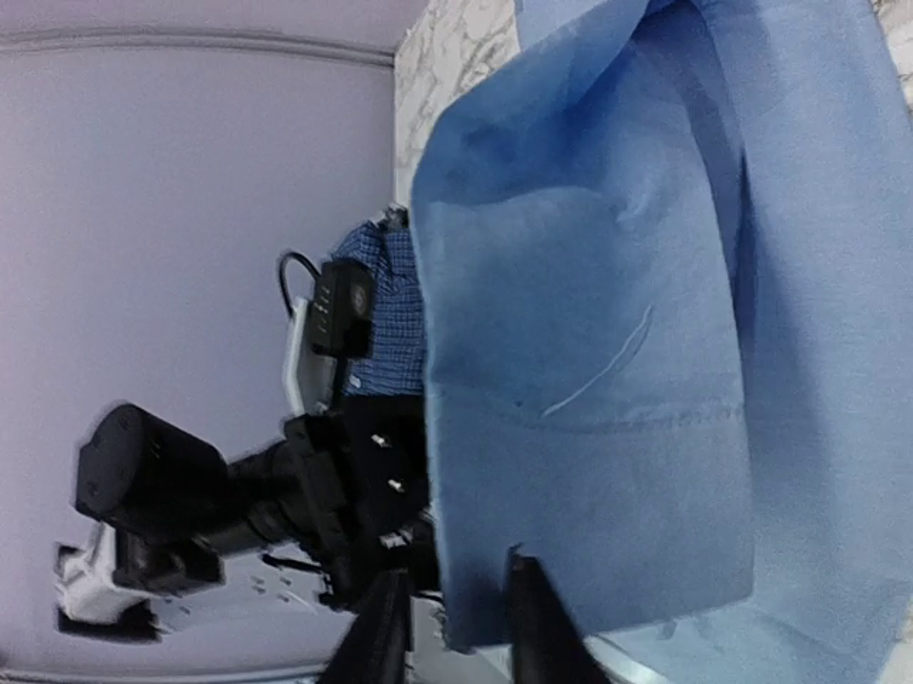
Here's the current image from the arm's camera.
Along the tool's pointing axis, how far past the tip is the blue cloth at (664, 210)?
9.9 cm

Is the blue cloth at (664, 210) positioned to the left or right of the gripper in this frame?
right

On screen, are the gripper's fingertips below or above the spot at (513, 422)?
below

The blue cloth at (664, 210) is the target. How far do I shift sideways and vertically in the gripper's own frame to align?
7.6 cm to the right and 5.9 cm up

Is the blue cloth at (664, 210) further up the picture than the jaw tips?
yes

